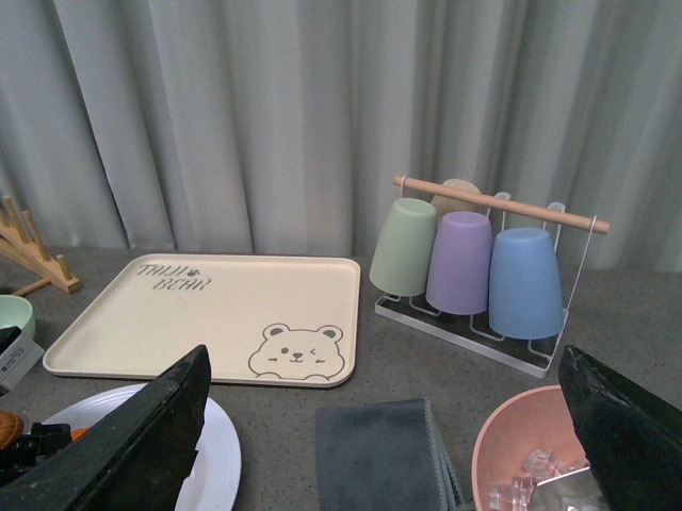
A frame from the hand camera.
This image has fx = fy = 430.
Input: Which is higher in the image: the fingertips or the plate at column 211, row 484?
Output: The fingertips
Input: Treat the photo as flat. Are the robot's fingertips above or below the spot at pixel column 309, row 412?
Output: Above
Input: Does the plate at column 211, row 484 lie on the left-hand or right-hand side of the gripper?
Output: Left
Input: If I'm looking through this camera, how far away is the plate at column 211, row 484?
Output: 36.3 cm
